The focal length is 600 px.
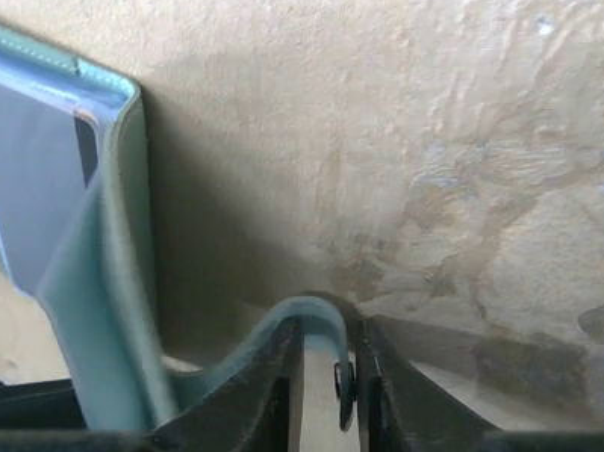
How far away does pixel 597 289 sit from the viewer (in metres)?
0.110

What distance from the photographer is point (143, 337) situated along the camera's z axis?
15.6 cm

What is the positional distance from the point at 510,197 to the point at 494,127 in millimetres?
14

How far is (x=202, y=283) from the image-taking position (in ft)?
0.596

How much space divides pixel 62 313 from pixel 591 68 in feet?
0.427

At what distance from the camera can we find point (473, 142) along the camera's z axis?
11.2 cm

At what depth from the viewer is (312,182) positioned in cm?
13.9

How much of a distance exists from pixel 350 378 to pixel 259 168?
6.0 cm

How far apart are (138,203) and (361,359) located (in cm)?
7.6

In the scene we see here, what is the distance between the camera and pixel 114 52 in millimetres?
159

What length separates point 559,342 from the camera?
0.391 feet

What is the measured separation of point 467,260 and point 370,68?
44mm

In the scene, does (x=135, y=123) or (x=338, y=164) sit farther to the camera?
(x=135, y=123)

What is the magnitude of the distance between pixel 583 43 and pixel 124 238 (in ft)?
0.367

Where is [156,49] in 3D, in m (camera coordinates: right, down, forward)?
(-0.035, -0.043, 0.150)

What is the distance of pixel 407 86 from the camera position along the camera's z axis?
115mm

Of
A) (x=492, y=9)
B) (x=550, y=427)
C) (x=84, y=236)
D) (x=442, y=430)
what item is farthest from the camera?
(x=84, y=236)

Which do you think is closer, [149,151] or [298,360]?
[298,360]

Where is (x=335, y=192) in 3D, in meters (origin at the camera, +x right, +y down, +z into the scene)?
(0.008, -0.007, 0.137)

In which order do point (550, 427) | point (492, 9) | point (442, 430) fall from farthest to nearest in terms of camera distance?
1. point (550, 427)
2. point (492, 9)
3. point (442, 430)

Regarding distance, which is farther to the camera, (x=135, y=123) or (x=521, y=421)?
(x=135, y=123)

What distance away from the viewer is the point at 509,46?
0.101 meters

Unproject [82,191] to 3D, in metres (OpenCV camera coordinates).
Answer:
(-0.061, -0.009, 0.169)
